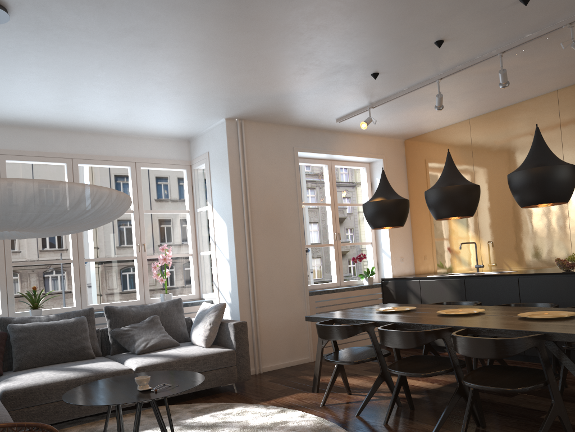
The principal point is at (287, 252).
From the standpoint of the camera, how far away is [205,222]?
103ft

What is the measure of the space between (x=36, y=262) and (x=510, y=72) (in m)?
5.02

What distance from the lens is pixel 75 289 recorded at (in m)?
5.30

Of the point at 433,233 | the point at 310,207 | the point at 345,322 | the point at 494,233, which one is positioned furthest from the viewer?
the point at 310,207

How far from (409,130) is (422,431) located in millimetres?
4325

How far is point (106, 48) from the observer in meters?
3.55

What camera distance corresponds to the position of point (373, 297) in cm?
648

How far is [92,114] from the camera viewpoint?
4934 mm

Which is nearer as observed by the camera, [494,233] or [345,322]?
[345,322]

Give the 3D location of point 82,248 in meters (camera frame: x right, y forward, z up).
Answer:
(-2.21, 5.37, 0.05)

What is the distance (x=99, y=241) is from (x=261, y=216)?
2021 inches

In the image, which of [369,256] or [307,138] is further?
[369,256]

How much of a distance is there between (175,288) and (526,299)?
168ft

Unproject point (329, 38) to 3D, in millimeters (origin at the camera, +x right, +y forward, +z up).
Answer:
(313, 3661, 1581)

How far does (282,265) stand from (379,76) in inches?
90.1

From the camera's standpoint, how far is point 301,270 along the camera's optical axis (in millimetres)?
5846

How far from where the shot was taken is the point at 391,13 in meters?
3.36

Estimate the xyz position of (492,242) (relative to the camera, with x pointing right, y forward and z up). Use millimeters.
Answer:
(2470, 5977, 135)

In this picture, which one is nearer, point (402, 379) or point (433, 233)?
point (402, 379)

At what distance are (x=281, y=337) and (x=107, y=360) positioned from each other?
1.97 meters

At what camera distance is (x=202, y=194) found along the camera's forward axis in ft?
103

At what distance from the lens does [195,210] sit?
6.12 meters

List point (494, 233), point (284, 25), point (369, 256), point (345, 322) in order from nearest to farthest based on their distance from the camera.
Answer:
point (284, 25) → point (345, 322) → point (494, 233) → point (369, 256)
